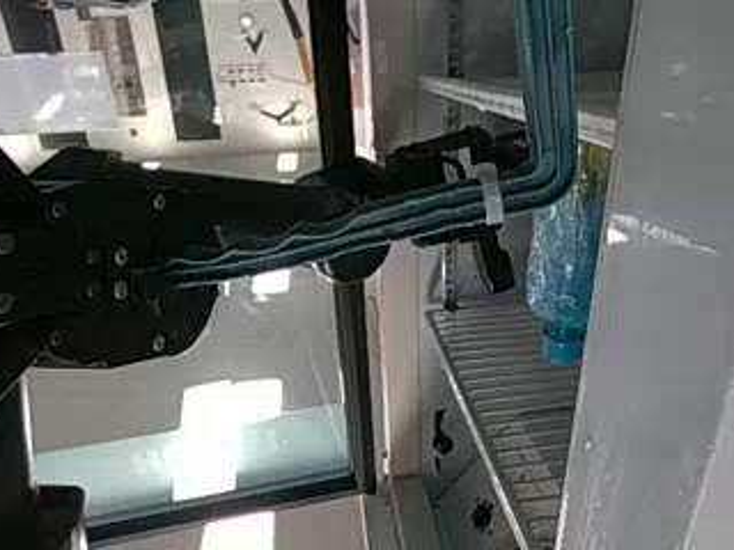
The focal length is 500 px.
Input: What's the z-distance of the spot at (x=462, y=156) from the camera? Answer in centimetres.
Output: It's roughly 47.1 cm from the lens.
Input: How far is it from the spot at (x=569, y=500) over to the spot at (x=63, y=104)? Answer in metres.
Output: I'd say 0.638 m.
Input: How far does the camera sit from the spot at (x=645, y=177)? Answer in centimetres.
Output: Around 9.7 cm.
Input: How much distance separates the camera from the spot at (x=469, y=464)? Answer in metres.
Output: About 0.742 m.
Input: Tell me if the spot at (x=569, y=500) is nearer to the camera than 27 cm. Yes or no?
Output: Yes.
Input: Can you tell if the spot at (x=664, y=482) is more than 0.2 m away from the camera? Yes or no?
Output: No.
